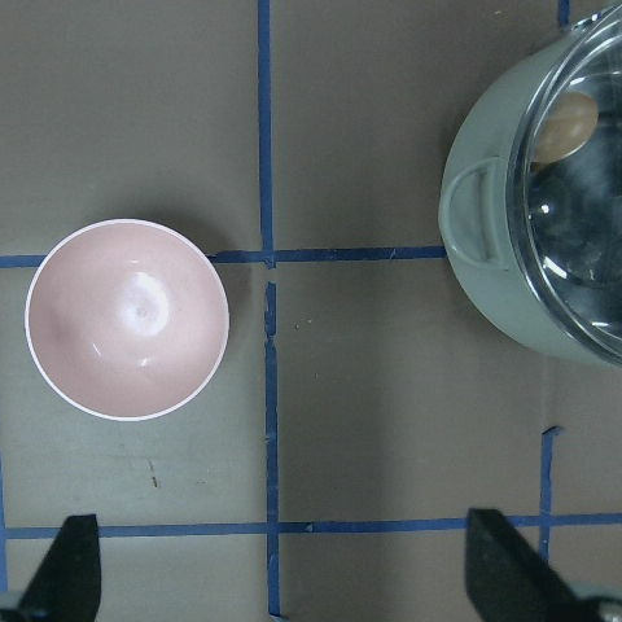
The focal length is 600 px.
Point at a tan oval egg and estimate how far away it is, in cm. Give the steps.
Location: (569, 126)
Opposite edges: (550, 162), (584, 95)
Apparent span = sqrt((584 - 550)**2 + (162 - 95)**2) = 75 px
Physical span ~ 5.2 cm
Depth = focal length * physical span / apparent span = 600 * 5.2 / 75 = 41.6 cm
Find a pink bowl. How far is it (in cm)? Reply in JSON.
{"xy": [126, 320], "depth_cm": 50.1}
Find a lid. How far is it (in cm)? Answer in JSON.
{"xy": [574, 188], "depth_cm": 46.1}
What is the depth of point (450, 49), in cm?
48.8
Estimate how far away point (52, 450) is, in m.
0.521
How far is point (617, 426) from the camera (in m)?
0.521
